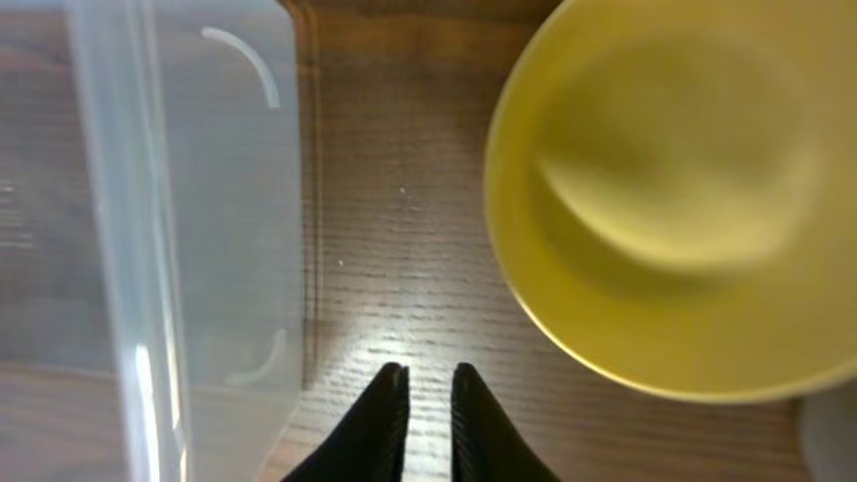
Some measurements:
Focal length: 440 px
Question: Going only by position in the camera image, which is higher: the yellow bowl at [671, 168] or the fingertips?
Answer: The yellow bowl at [671, 168].

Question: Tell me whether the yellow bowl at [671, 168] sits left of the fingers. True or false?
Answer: False.

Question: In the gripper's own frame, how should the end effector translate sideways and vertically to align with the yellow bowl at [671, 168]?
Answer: 8.4 cm right; 3.2 cm up.

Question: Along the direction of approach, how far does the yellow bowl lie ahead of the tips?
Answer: Roughly 7.3 cm.

